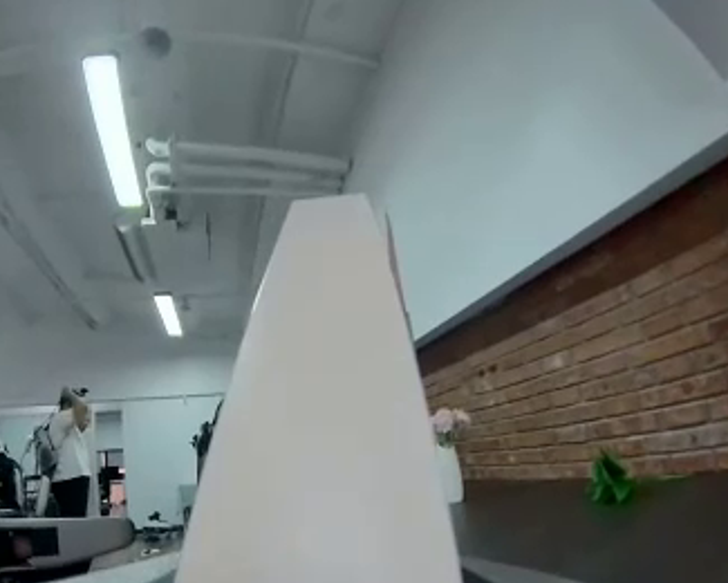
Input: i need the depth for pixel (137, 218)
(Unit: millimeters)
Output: 2429
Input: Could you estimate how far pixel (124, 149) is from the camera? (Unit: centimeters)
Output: 189.2
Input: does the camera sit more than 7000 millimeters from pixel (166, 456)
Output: Nope
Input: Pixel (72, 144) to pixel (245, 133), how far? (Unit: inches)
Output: 56.1
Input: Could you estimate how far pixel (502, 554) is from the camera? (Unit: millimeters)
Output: 458
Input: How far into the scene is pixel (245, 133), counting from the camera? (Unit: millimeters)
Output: 2593
